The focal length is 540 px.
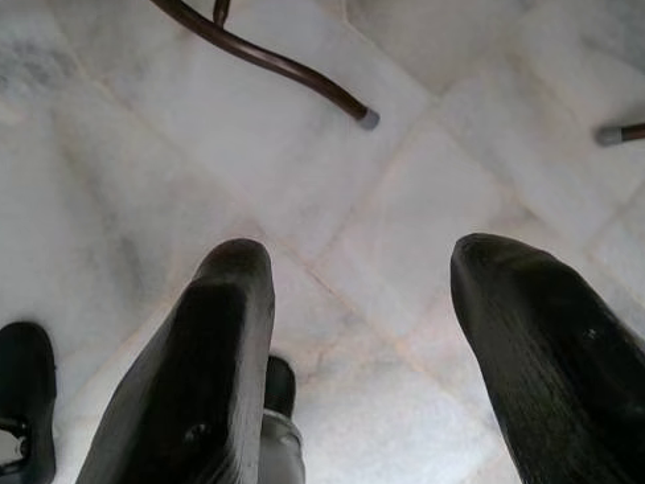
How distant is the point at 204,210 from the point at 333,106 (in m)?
0.223

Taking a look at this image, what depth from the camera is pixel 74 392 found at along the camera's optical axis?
642 millimetres

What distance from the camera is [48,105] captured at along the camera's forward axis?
696 mm

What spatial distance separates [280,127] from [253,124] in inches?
1.47

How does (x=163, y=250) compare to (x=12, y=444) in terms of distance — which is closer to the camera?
(x=12, y=444)

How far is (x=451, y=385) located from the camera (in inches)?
26.55

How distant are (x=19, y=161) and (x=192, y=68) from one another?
258mm

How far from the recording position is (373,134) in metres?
0.716

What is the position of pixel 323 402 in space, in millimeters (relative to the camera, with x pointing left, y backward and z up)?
(-1, -662, -196)

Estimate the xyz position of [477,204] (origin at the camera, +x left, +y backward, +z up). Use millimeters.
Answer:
(-206, -712, 50)

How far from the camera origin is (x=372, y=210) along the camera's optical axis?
0.701 meters

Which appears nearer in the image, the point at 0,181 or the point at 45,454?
the point at 45,454

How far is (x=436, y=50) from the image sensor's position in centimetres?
74.9

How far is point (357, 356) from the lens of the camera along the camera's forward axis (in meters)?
0.673

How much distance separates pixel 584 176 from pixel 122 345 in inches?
25.39

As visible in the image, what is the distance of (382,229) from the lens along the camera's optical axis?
69.8 centimetres

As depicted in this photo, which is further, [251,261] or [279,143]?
[279,143]

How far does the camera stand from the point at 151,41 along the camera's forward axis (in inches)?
28.19

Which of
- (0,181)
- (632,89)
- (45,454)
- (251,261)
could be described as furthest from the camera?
(632,89)

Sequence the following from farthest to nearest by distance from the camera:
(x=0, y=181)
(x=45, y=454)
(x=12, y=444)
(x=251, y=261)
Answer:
(x=0, y=181) > (x=45, y=454) > (x=12, y=444) > (x=251, y=261)

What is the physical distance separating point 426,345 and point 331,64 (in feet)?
1.300

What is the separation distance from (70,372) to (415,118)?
546 mm

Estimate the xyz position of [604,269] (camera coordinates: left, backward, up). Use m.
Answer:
(-0.372, -0.714, -0.035)
